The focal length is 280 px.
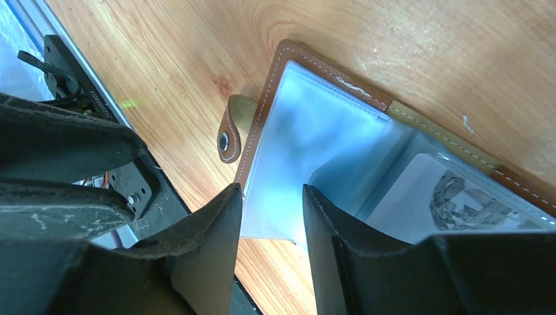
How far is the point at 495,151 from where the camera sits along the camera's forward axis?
101mm

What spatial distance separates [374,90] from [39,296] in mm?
119

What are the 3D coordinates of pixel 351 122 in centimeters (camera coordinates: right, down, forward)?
(3.3, -1.5, 12.2)

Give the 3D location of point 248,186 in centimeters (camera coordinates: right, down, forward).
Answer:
(-1.5, 1.7, 16.0)

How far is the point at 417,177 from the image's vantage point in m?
0.110

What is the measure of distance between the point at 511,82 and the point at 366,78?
0.049 meters

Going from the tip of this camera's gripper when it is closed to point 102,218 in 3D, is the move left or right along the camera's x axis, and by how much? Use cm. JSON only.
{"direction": "left", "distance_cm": 4.2}

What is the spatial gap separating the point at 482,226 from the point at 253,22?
5.29 inches

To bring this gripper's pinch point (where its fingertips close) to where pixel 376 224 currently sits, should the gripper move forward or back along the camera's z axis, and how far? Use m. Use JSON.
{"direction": "back", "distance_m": 0.023}

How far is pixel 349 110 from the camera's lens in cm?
12.2

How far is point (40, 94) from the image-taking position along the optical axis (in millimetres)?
363

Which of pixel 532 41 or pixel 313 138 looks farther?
pixel 313 138

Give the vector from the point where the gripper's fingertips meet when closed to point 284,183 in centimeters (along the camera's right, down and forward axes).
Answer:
(1.1, -0.3, 0.2)

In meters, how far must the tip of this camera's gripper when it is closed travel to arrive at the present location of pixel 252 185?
0.011

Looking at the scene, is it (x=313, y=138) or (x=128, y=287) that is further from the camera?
(x=313, y=138)

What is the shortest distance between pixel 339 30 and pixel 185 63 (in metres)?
0.108

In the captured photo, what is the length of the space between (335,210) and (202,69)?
0.127m

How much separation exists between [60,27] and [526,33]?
360 mm

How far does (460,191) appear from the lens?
0.102 m

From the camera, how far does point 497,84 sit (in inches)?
3.72

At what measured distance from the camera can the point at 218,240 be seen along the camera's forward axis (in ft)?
0.276

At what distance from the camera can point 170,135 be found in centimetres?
22.2

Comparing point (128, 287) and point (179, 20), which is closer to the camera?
point (128, 287)

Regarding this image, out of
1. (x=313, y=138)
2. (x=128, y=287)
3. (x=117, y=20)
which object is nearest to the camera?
(x=128, y=287)

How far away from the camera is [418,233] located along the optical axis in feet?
0.380

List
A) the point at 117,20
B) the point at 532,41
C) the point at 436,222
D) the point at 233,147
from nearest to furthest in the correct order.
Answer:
the point at 532,41, the point at 436,222, the point at 233,147, the point at 117,20

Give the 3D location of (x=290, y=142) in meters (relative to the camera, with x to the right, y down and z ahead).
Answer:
(0.008, -0.007, 0.142)
